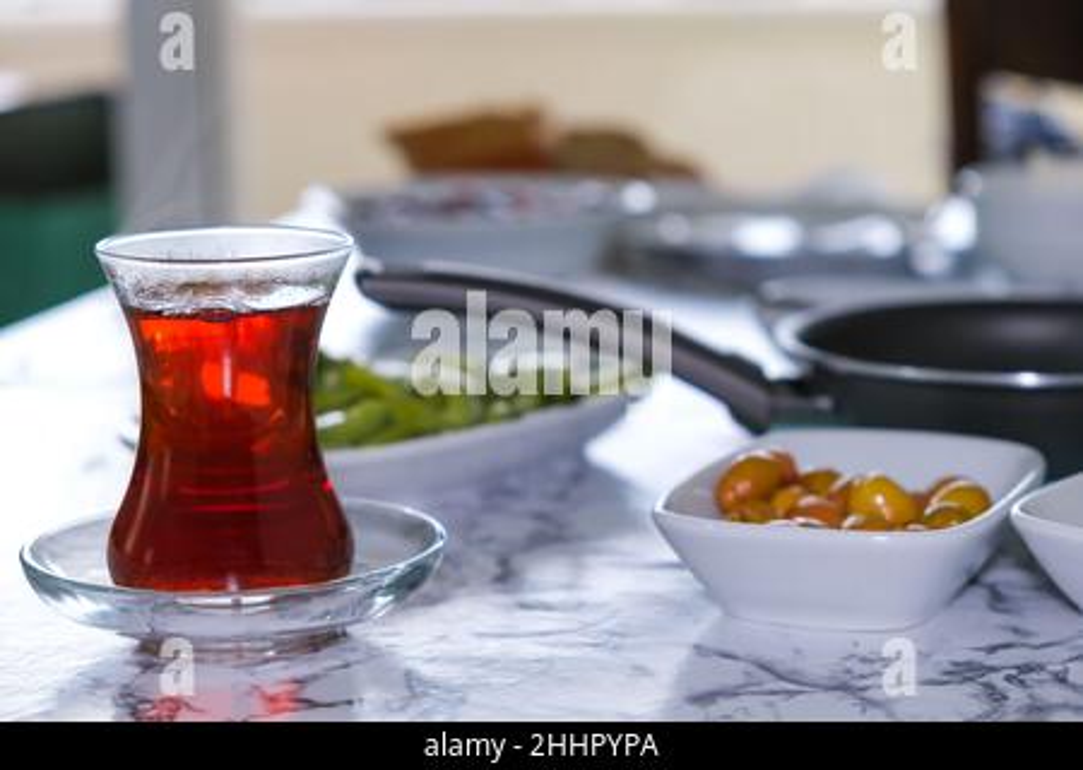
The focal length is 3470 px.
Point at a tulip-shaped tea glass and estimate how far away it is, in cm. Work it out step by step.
Position in the image: (227, 410)
Edge pixels: (222, 232), (227, 588)
Size in the image = √((227 - 222)² + (588 - 232)²) = 356 px
True size ≈ 9.5 cm
Distance = focal length · true size / size in the image = 3470 · 9.5 / 356 = 92.6 cm
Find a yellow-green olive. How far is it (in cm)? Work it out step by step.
Position in the image: (963, 496)
Edge pixels: (934, 494), (990, 499)
Size in the image = √((990 - 934)² + (499 - 494)²) = 56 px
True size ≈ 1.6 cm
Distance = focal length · true size / size in the image = 3470 · 1.6 / 56 = 99.1 cm
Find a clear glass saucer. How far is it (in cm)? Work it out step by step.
Position in the image: (241, 614)
Edge pixels: (39, 595), (439, 561)
Size in the image = √((439 - 39)² + (595 - 561)²) = 401 px
True size ≈ 10.5 cm
Distance = focal length · true size / size in the image = 3470 · 10.5 / 401 = 90.9 cm
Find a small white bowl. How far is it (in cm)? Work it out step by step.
Position in the image: (833, 554)
Edge pixels: (689, 564), (1040, 477)
Size in the image = √((1040 - 689)² + (564 - 477)²) = 362 px
True size ≈ 9.8 cm
Distance = focal length · true size / size in the image = 3470 · 9.8 / 362 = 93.9 cm
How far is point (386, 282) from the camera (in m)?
1.069
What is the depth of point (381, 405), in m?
1.110
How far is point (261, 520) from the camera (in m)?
0.926
